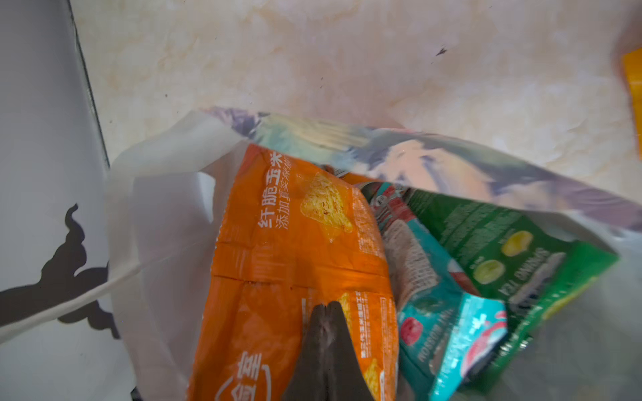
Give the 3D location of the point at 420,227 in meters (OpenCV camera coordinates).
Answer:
(0.072, 0.025, 0.170)

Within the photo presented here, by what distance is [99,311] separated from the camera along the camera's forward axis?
1.259 ft

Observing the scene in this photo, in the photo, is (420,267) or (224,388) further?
(420,267)

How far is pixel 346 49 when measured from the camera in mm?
312

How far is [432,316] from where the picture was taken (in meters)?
0.125

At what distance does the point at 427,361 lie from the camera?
12.2 centimetres

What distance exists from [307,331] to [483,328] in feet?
0.323

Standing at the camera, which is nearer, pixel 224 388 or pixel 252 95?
pixel 224 388

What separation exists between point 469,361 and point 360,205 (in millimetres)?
100

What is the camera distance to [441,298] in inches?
4.99

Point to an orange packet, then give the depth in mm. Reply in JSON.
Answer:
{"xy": [295, 243], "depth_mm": 106}

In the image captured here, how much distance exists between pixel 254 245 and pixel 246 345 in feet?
0.111

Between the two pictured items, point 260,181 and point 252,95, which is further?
point 252,95

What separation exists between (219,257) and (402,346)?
0.119 m

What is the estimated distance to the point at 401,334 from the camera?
0.138 metres

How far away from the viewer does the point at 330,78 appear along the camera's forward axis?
1.044 ft

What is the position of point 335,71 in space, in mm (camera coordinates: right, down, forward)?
(15, -159, 317)

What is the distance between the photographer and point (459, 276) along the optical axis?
0.135 meters
